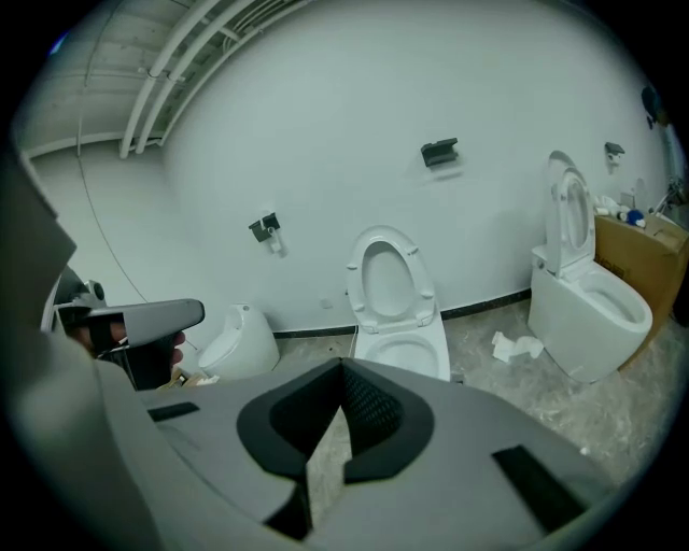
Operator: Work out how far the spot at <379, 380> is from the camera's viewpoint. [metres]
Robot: 0.070 metres
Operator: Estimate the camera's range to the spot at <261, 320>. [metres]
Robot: 1.217 metres
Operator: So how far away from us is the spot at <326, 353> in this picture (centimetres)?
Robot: 121.4 centimetres
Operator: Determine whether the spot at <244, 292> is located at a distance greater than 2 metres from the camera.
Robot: nope
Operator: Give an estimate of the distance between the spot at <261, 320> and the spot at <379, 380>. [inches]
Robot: 54.2 inches
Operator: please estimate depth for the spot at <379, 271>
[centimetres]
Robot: 70.2 centimetres
